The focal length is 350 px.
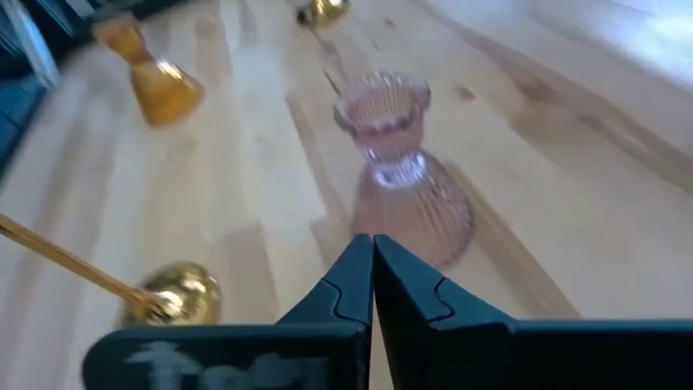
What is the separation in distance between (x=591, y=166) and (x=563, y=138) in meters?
0.026

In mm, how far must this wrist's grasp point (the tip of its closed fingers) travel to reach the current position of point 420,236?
83

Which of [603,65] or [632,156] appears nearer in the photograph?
[632,156]

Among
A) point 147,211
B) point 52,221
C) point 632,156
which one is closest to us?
point 632,156

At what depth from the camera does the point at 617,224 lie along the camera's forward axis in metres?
0.170

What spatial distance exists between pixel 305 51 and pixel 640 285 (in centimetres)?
33.5

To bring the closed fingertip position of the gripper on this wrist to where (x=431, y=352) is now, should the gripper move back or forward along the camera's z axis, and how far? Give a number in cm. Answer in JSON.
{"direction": "back", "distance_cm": 5.1}

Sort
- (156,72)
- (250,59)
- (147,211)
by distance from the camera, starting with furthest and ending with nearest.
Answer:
1. (250,59)
2. (156,72)
3. (147,211)

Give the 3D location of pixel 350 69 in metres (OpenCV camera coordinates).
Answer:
(0.005, -0.113, 0.323)

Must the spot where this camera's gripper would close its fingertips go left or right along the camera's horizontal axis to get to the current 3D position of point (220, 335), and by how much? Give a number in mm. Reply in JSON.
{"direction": "left", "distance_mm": 22}

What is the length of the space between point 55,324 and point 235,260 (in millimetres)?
130

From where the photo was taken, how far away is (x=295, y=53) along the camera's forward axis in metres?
0.373

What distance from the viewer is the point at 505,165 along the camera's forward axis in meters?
0.210

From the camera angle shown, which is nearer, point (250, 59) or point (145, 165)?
point (145, 165)

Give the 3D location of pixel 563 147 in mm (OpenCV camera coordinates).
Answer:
(129, -27, 206)

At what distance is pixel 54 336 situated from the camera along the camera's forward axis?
22.4 centimetres

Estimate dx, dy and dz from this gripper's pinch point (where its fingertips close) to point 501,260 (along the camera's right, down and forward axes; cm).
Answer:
(6.8, 1.5, 6.6)

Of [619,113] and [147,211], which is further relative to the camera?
[147,211]

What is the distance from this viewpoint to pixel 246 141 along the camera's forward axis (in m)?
0.299

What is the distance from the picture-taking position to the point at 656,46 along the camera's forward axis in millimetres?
236

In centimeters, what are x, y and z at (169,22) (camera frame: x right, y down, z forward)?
(-28.5, -27.7, 56.5)

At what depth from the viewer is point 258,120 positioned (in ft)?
1.026

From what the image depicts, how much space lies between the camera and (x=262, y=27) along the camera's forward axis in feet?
1.446

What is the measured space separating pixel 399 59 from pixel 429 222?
18.7cm

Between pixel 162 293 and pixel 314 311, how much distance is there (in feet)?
0.586

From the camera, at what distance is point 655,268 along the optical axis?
6.04 inches

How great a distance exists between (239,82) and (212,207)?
166 mm
